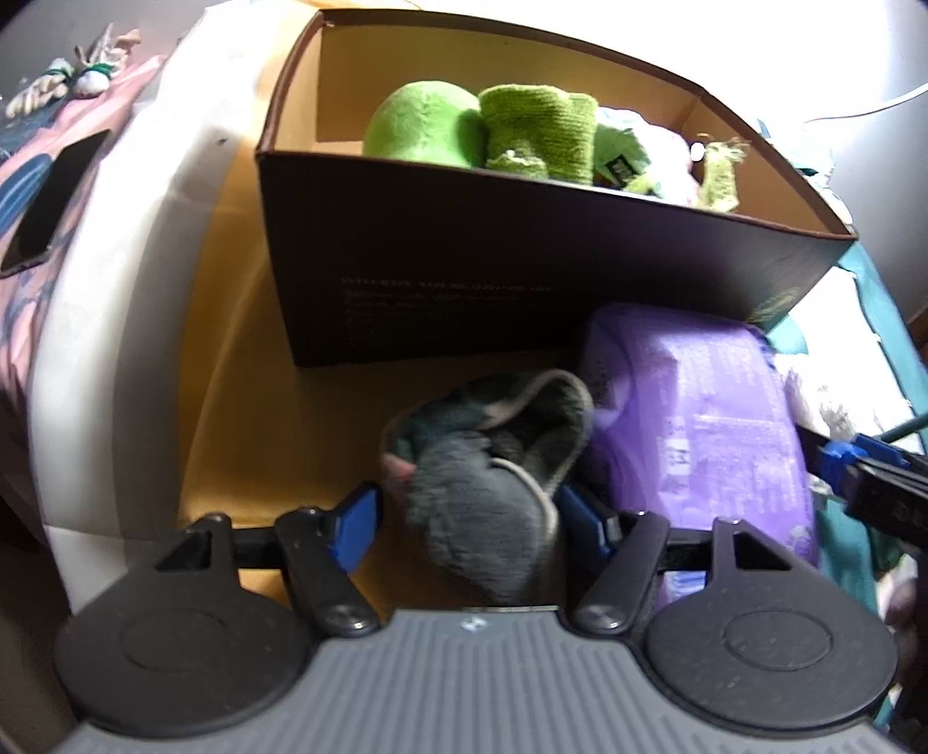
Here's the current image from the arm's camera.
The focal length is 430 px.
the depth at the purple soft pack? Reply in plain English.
0.141 m or so.
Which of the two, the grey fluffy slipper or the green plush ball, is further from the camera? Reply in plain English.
The green plush ball sits farther back.
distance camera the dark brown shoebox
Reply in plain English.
0.147 m or so.
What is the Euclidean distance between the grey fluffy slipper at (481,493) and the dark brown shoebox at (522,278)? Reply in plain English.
It comes to 0.074 m.
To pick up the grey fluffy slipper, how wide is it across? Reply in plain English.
Just about 0.059 m.
